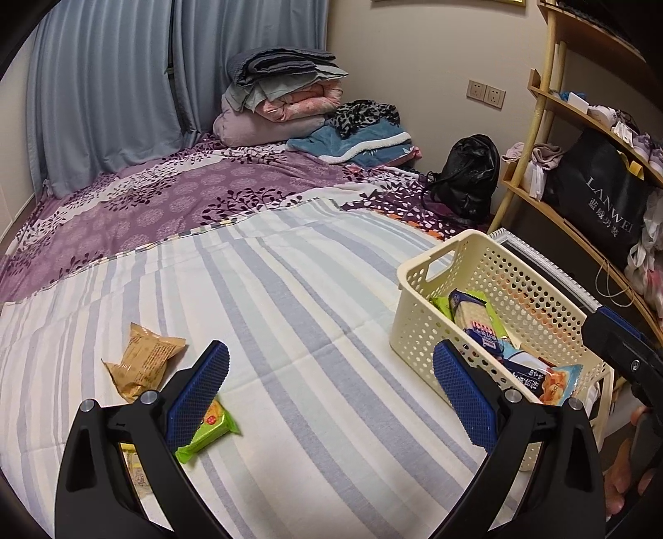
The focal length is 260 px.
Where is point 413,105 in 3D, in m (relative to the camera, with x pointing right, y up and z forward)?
(0.414, 0.814, 1.009)

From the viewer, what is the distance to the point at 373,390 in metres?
0.25

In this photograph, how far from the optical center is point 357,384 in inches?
9.89

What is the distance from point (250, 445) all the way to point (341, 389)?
0.11m

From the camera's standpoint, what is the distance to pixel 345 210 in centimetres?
72.1

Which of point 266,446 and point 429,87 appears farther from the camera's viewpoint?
point 429,87

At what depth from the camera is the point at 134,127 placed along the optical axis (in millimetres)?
870

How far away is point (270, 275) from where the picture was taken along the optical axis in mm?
384

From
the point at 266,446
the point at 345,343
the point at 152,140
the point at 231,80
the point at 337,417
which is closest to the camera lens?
the point at 266,446

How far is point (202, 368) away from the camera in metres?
0.09

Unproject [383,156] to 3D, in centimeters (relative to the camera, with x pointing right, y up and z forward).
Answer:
(24.7, 52.7, 106.5)

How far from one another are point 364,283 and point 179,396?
0.32 metres

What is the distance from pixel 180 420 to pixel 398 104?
4.656ft

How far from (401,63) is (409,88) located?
6.23 inches

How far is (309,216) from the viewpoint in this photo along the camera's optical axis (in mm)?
679

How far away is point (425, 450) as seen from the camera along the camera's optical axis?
7.57 inches

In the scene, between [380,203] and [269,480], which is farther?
[380,203]

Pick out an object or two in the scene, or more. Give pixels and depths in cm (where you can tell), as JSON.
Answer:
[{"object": "orange-brown packet", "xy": [145, 361], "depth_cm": 21.1}, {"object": "black bag", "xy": [468, 174], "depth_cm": 72.7}, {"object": "wooden shelf", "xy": [574, 112]}, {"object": "green packet", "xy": [209, 431], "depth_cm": 17.6}, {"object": "yellow packet", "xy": [135, 469]}, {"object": "cream perforated basket", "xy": [419, 328], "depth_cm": 22.9}]
